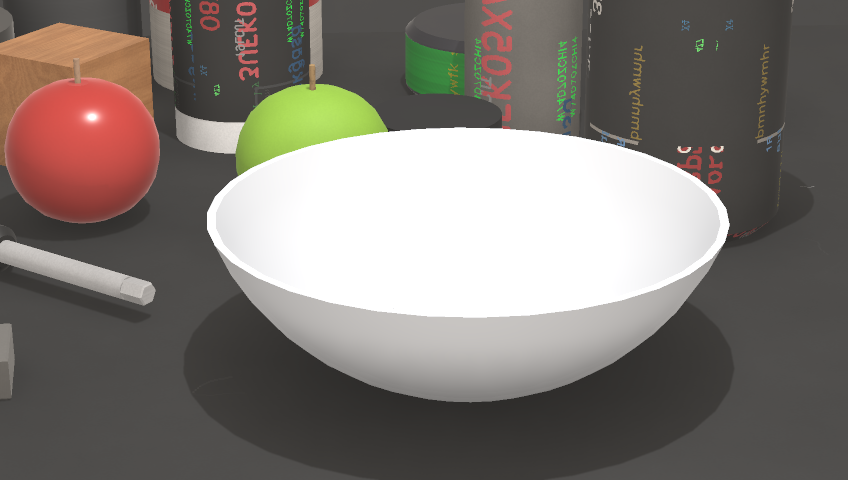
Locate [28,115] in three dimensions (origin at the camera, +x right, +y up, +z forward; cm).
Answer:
(-15.9, 5.0, 75.4)

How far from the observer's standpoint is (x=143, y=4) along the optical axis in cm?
137.7

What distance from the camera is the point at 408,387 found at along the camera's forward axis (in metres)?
0.604

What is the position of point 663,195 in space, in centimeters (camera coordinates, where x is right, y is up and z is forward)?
(8.7, 1.6, 68.5)

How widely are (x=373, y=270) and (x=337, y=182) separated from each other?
37mm

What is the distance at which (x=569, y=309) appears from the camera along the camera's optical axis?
0.568 m

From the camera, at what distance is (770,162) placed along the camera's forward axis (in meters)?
0.752

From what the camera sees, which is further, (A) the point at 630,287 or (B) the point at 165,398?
(A) the point at 630,287

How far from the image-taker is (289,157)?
2.290 feet

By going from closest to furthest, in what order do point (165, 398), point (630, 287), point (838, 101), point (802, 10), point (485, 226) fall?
point (165, 398)
point (630, 287)
point (485, 226)
point (838, 101)
point (802, 10)

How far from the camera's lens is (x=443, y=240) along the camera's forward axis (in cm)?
71.6

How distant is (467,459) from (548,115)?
0.924 feet

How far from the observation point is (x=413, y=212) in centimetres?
71.9

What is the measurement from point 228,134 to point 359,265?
17.7 centimetres

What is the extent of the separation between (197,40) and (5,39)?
0.100 metres

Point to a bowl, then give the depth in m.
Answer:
(467,255), 0.714 m

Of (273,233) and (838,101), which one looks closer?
(273,233)

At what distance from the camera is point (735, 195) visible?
0.744 metres
